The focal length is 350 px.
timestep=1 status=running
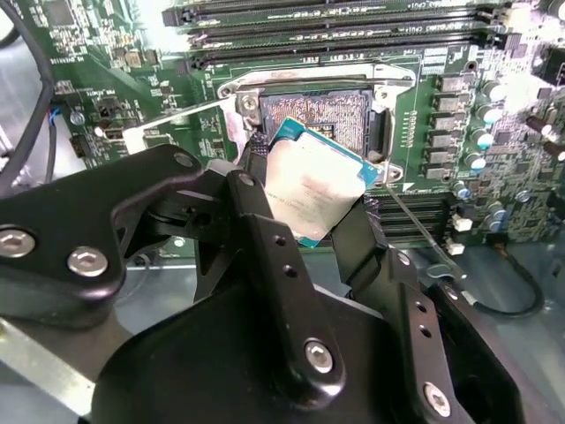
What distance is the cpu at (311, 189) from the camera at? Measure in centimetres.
14.7 cm
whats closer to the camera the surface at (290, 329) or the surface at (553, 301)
the surface at (290, 329)
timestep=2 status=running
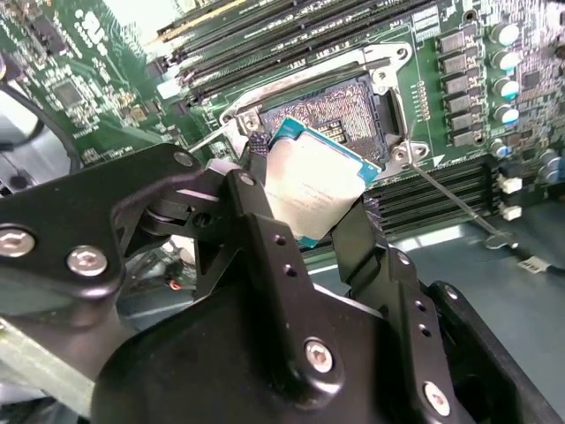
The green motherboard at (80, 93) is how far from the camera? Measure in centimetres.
18.5 cm
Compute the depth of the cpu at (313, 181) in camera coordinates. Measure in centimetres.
14.4 cm
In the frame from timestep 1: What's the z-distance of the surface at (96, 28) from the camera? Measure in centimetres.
17.0 cm
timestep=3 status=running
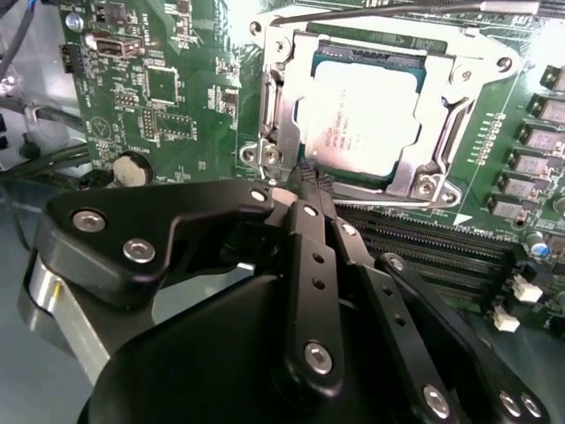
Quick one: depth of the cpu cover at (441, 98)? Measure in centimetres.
13.2 cm
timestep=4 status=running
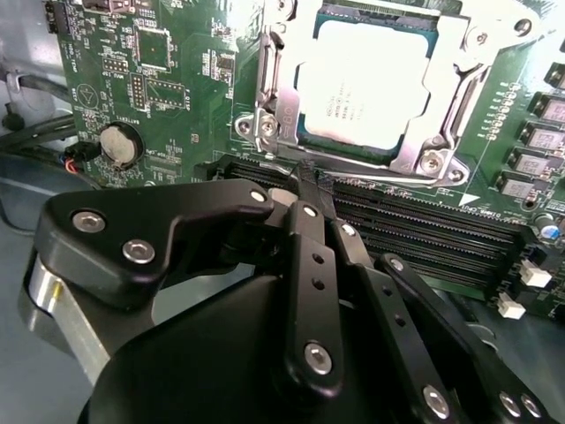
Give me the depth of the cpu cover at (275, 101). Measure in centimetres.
14.6 cm
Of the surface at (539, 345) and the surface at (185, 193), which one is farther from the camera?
the surface at (539, 345)
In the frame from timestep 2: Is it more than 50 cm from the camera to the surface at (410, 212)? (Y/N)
N
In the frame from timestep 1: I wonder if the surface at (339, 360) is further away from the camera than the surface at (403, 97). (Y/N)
N
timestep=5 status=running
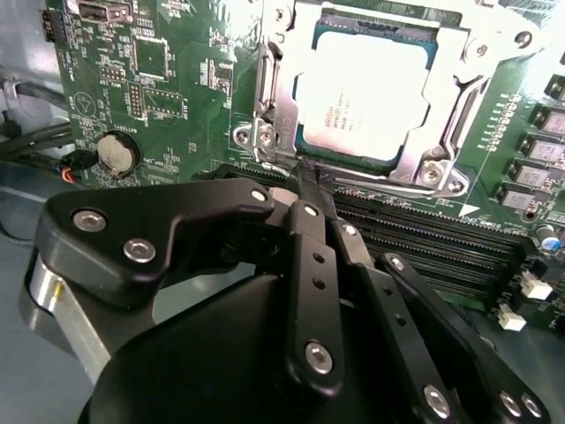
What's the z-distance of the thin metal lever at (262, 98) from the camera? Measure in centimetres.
14.1 cm
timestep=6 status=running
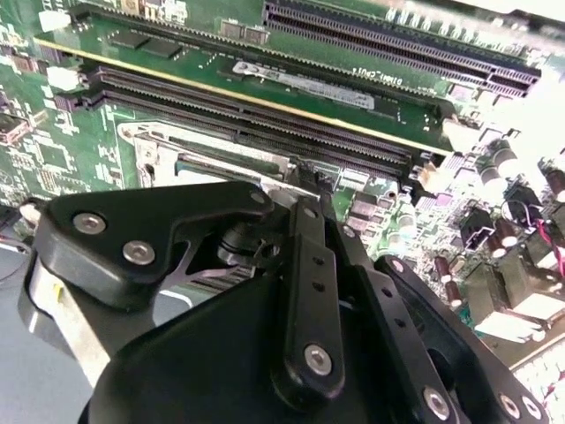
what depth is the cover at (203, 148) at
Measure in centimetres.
16.0 cm
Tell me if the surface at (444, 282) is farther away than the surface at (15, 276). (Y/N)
N
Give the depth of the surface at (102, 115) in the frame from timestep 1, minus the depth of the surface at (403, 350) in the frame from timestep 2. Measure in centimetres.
11.7 cm
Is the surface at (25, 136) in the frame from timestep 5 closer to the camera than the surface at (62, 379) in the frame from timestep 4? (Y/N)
N
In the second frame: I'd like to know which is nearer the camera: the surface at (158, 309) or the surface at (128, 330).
the surface at (128, 330)
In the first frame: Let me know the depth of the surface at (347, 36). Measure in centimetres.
16.7 cm
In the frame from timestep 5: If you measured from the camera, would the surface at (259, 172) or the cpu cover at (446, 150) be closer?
the cpu cover at (446, 150)
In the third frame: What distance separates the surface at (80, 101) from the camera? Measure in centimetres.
18.2 cm
